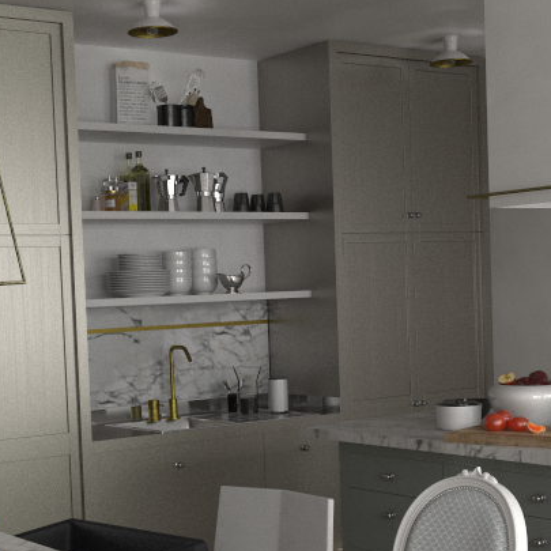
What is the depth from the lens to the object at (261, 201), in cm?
574.9
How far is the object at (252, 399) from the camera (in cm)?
575.2
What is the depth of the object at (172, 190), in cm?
555.4
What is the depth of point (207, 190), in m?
5.46
